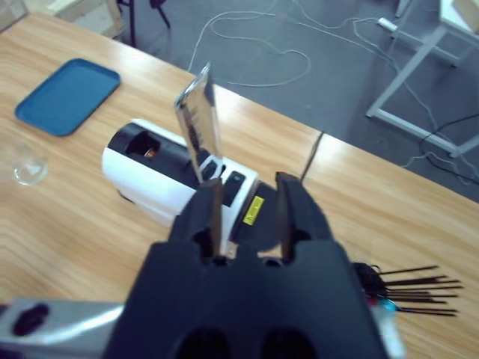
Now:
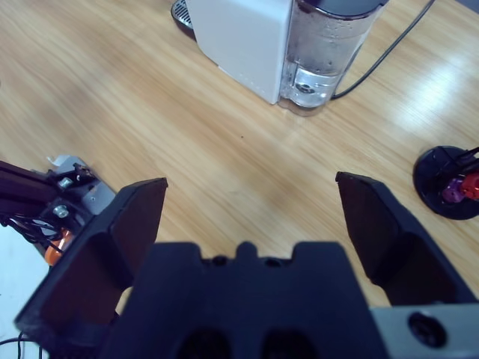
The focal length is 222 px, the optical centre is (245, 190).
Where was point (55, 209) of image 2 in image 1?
out of view
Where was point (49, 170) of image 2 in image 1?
out of view
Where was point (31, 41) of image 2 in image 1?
out of view
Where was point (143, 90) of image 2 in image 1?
[101, 267]
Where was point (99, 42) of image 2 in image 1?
[46, 222]
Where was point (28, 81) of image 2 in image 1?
out of view
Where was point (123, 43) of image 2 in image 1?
[73, 220]
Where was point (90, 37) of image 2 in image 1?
[34, 218]
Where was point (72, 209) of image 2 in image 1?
out of view
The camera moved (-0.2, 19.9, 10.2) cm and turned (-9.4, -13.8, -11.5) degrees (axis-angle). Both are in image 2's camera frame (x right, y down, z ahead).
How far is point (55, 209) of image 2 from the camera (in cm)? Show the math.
Same point in image 1: out of view, so can't triangulate
Estimated depth ≈ 29.2 cm
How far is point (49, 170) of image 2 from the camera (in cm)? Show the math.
Same point in image 1: out of view, so can't triangulate
Estimated depth ≈ 34.1 cm
